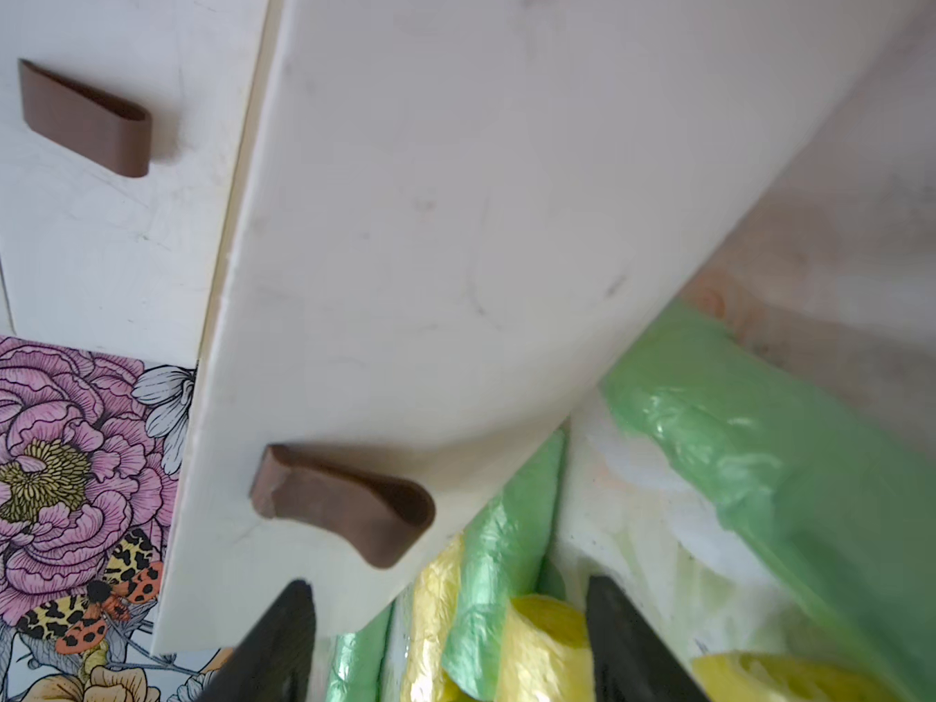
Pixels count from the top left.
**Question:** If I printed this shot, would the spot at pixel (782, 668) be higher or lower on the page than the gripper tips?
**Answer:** lower

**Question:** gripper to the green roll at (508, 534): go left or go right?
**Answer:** right

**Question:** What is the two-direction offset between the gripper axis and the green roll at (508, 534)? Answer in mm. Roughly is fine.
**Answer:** right 24; down 70

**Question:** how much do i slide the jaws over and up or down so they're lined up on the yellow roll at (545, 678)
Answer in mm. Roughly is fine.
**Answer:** right 33; down 83

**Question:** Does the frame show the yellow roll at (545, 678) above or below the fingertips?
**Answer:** below

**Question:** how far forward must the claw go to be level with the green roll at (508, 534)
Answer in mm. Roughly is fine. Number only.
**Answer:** 78

